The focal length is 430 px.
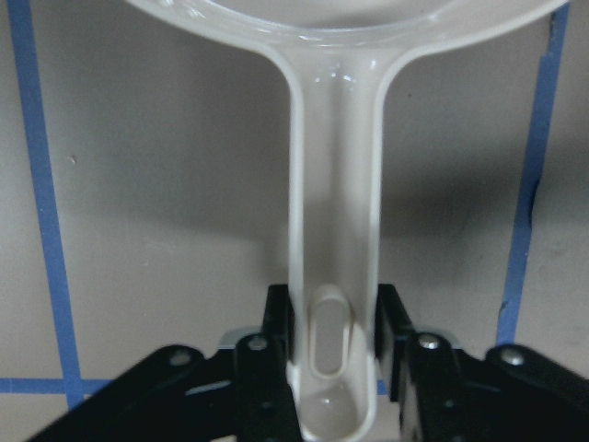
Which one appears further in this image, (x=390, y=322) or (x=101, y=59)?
(x=101, y=59)

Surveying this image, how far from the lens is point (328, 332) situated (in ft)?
0.55

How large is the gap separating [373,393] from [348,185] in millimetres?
78

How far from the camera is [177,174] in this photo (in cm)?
21.2

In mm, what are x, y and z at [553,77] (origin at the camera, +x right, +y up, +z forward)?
(125, 70, 207)

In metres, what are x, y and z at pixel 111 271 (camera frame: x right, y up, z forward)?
(-0.097, -0.027, 0.221)

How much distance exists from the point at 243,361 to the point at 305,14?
0.467ft

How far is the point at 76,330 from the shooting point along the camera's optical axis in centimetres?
22.8

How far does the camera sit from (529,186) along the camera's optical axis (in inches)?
8.59

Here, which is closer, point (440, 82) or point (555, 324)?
point (440, 82)

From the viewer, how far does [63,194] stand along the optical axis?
8.38 inches

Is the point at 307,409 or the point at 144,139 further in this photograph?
the point at 144,139

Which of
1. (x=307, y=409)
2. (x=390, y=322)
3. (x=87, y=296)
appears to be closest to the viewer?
(x=390, y=322)

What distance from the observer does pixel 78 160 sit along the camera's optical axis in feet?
0.69

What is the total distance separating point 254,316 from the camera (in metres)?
0.23

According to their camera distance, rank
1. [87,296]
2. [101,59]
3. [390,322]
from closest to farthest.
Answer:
[390,322] < [101,59] < [87,296]

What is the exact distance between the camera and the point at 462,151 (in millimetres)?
213

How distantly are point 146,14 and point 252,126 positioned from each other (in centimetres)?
7.0

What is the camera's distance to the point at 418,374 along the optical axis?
95 mm

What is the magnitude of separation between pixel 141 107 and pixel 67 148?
0.139ft

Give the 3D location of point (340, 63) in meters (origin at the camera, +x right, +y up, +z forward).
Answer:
(0.016, 0.060, 0.164)

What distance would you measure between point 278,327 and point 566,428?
0.237 feet

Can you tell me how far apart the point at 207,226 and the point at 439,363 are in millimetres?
146
